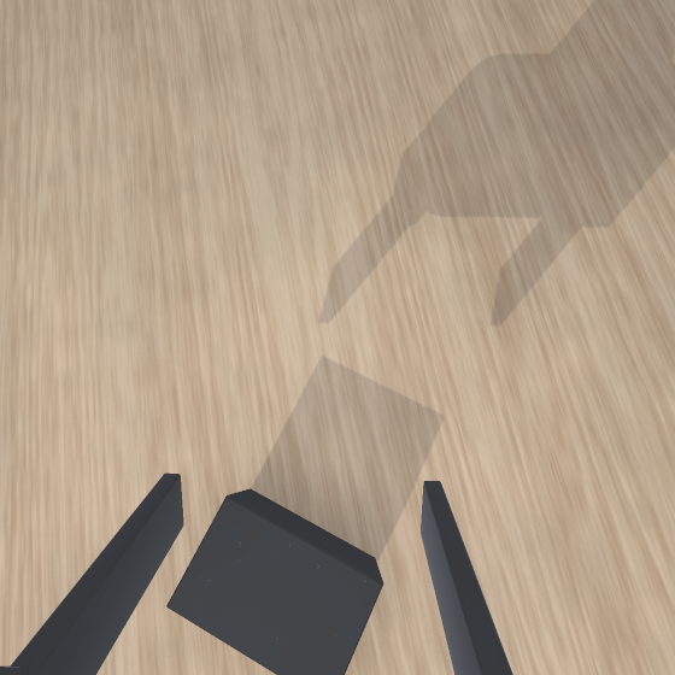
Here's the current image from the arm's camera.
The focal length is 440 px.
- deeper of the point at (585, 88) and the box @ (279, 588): the point at (585, 88)
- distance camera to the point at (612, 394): 25.1 centimeters
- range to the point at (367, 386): 25.4 centimeters
